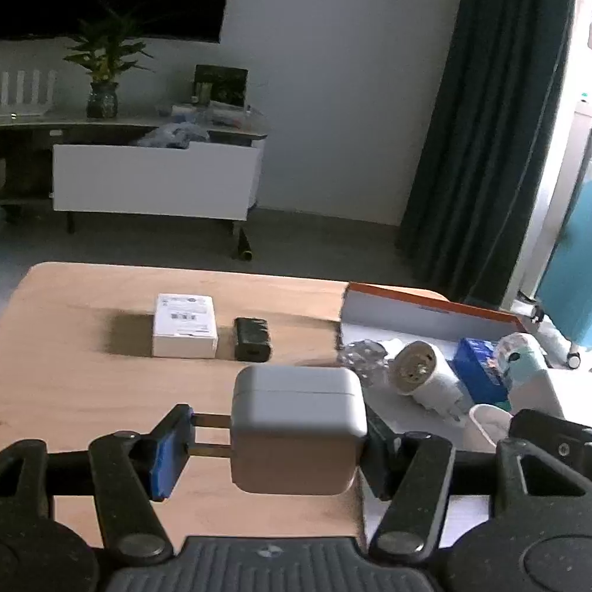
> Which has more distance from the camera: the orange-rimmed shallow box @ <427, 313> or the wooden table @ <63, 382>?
The orange-rimmed shallow box is farther.
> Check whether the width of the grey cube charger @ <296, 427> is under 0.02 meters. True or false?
false
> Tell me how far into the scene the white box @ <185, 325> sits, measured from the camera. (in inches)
Maybe 15.6 inches.
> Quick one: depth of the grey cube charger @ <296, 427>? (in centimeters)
Its depth is about 11.6 centimeters.
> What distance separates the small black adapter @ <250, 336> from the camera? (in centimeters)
About 40.6 centimeters.
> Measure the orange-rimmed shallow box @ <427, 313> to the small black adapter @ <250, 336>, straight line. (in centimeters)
Estimated: 21.4 centimeters.
